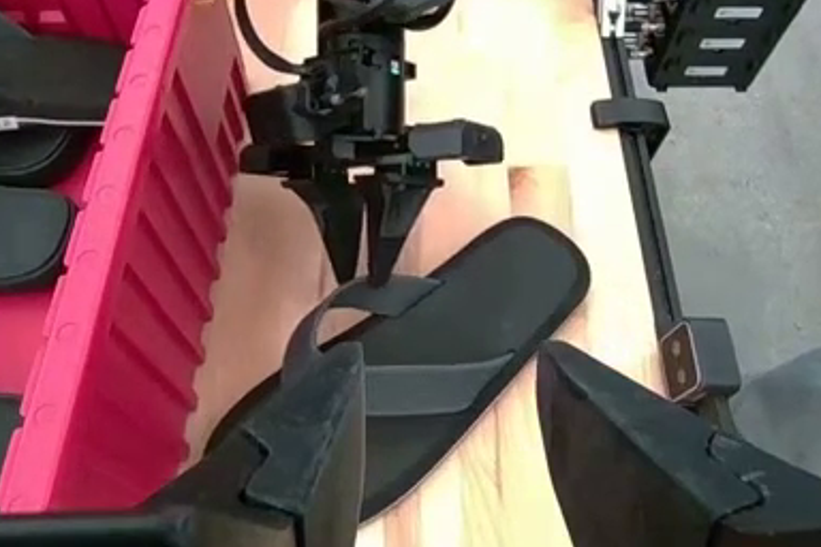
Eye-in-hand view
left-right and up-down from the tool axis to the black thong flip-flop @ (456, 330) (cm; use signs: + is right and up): [+3.3, -15.3]
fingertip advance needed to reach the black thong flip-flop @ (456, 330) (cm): 31.2
